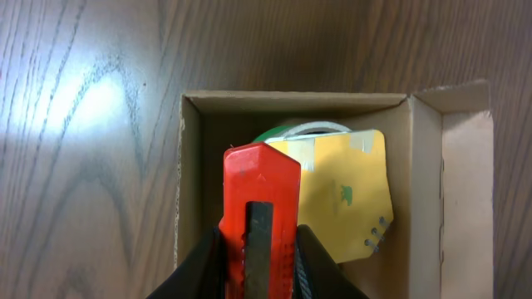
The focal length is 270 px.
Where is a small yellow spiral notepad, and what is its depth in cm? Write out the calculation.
Pixel: (346, 213)
Edges: (324, 134), (339, 262)
Span in the image = √((339 - 324)² + (262 - 134)²) = 129 px
Real span ≈ 7.6 cm
Distance from the camera = focal length × real span / span in the image = 270 × 7.6 / 129 = 15.9 cm
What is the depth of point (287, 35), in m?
0.252
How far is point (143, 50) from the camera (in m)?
0.235
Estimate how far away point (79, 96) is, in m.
0.229
